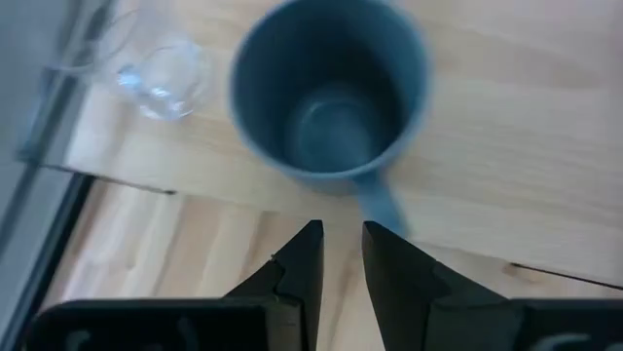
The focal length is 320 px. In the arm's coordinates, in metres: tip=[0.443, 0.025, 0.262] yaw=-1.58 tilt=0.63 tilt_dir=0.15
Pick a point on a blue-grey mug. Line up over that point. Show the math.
Blue-grey mug: at (348, 106)
Where the gripper would land: (350, 256)
Error right in the image ~ 0.003 m
Error up in the image ~ 0.094 m
Image right, in the arm's axes = (cos(yaw), sin(yaw)) = (cos(-1.58), sin(-1.58)) = (-0.009, -1.000)
Image up, in the arm's axes = (-sin(yaw), cos(yaw)) = (1.000, -0.009)
Move = error right * image right + error up * image up = 0.003 * (-0.009, -1.000) + 0.094 * (1.000, -0.009) = (0.094, -0.004) m
Target = tip + move = (0.443, 0.025) + (0.094, -0.004) = (0.537, 0.021) m
Distance to move = sqrt(0.094**2 + (-0.004)**2) = 0.094 m
Lined up already (within 0.02 m)? 0.094 >= 0.02, so no
